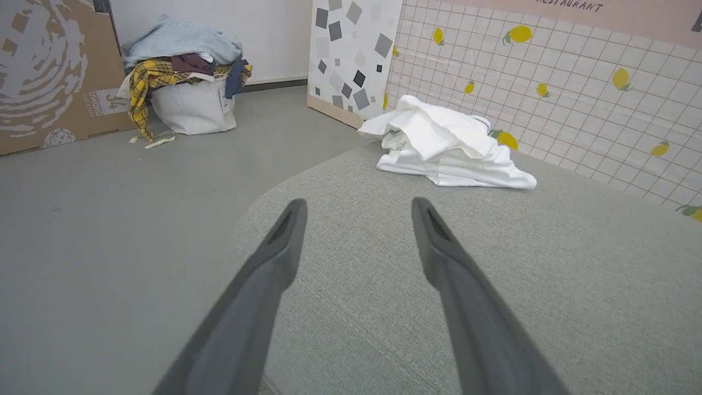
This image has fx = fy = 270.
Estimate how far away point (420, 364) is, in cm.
20.3
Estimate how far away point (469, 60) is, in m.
0.978
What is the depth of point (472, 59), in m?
0.970
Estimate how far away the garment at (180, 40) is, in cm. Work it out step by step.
True span ≈ 39.0 cm
Edges: (135, 42), (236, 38)
Span in pixels = √((236 − 135)² + (42 − 38)²) = 101 px
Depth = focal length × true span ÷ span in pixels = 270 × 39.0 ÷ 101 = 104.3 cm
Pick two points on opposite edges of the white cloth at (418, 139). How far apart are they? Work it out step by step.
True span ≈ 24.5 cm
Edges: (363, 124), (514, 165)
Span in pixels = √((514 − 363)² + (165 − 124)²) = 156 px
